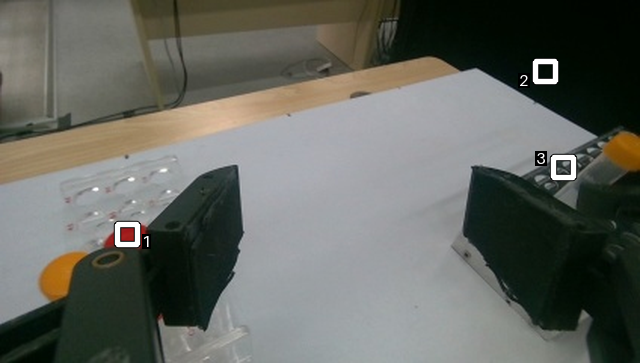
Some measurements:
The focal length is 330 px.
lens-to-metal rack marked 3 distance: 29.8 centimetres
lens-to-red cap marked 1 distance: 14.0 centimetres
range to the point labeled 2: 96.2 centimetres
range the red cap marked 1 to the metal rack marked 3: 34.7 centimetres
